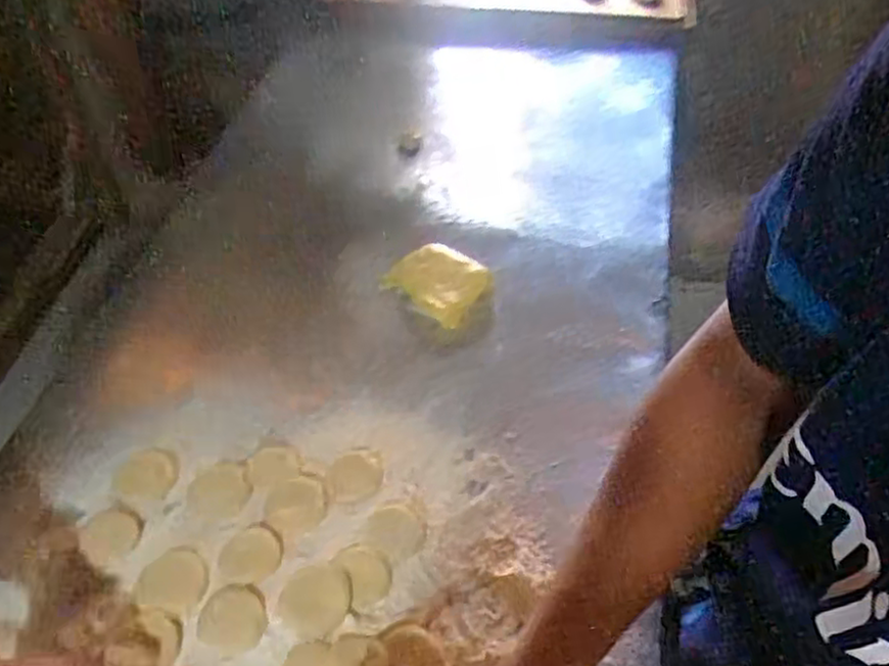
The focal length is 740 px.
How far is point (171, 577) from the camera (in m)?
0.620
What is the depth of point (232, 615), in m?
0.593
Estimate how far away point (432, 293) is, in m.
0.839
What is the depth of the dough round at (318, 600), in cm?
60.5
